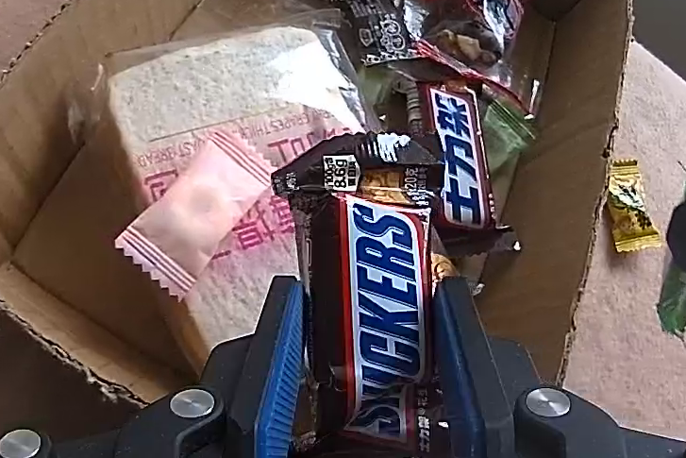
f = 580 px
Q1. For this image, determine the depth of the candy located at (677, 301).
A1. 0.121 m.

Q2. For this image, determine the depth of the open cardboard box located at (608, 81).
A2. 0.219 m.

Q3. For this image, determine the depth of the pink sachet located at (191, 224).
A3. 0.143 m.

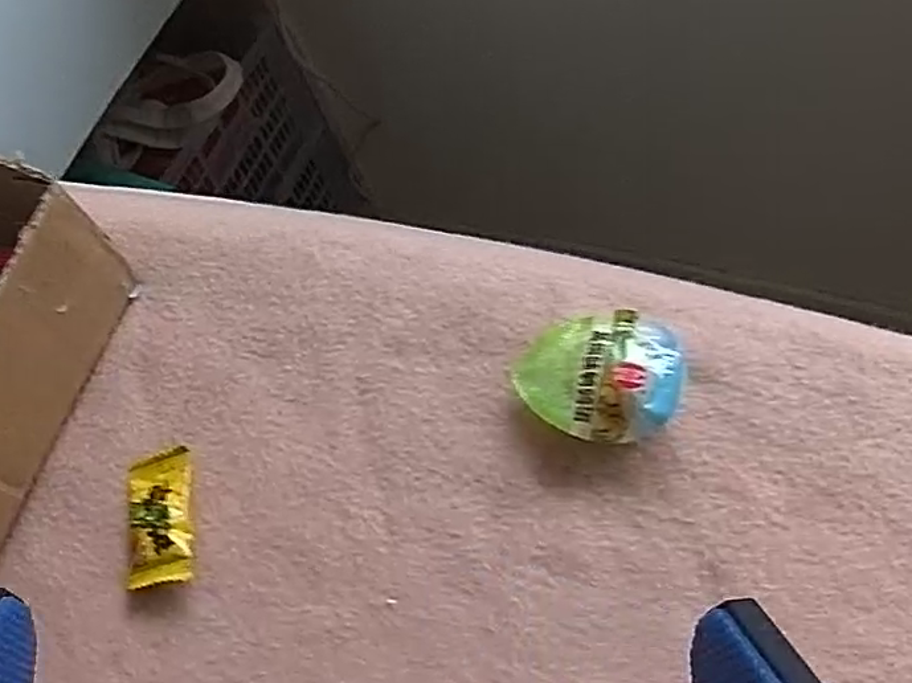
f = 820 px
Q4. For this image, determine the depth of the green egg-shaped snack located at (602, 375).
A4. 0.219 m.

Q5. For this image, determine the depth of the yellow candy located at (158, 522).
A5. 0.254 m.

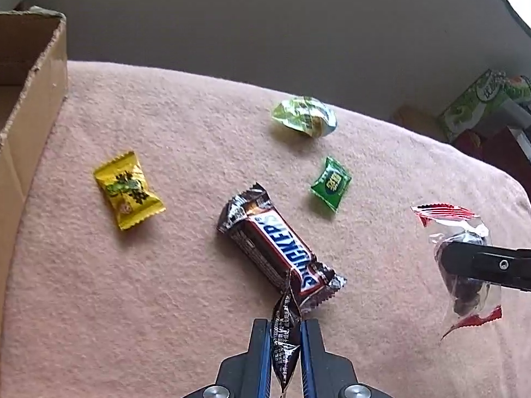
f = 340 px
Q6. For this image, determine the depth of the green candy located at (332, 183).
A6. 0.239 m.

Q7. For this image, determine the depth of the thin dark wrapper located at (284, 344).
A7. 0.117 m.

